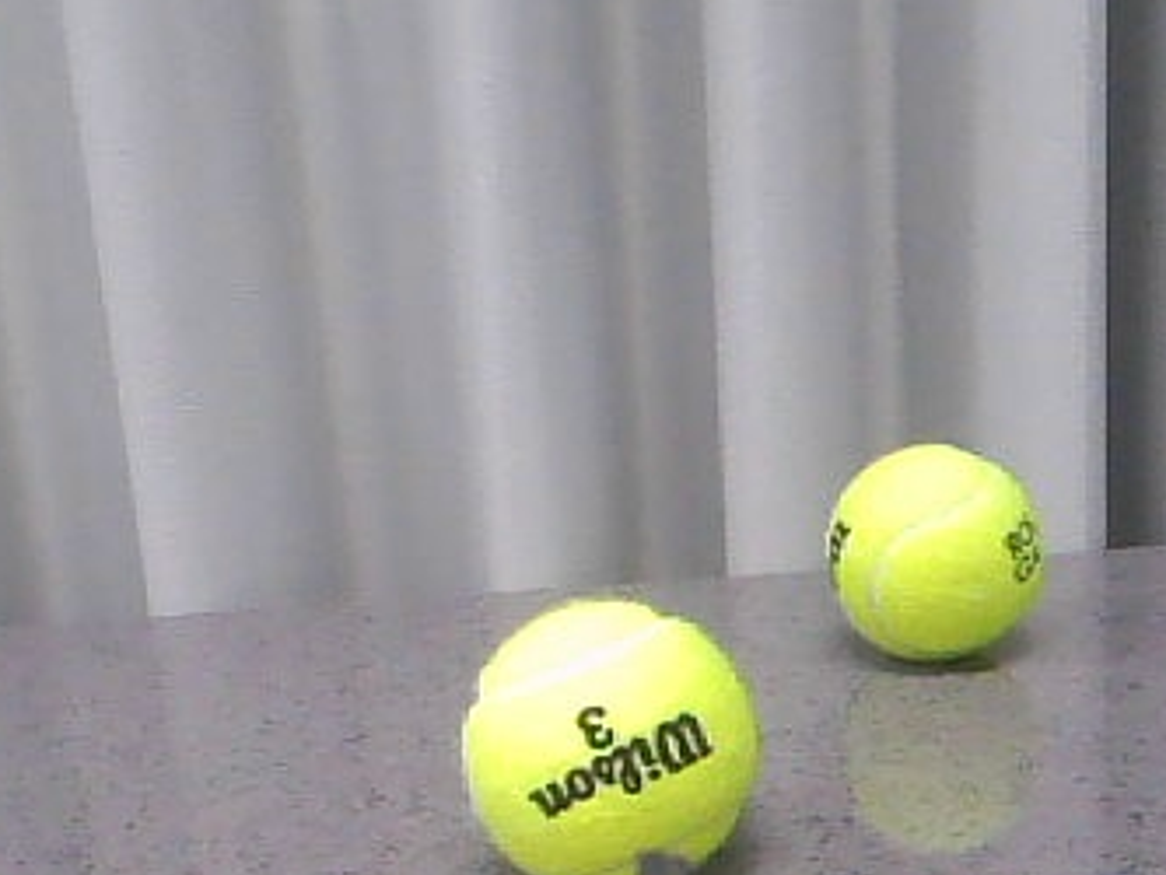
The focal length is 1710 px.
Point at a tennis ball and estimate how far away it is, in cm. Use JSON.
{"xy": [611, 740], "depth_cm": 37.1}
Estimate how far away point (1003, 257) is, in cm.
64.8
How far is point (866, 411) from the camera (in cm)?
67.0
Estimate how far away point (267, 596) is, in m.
0.690
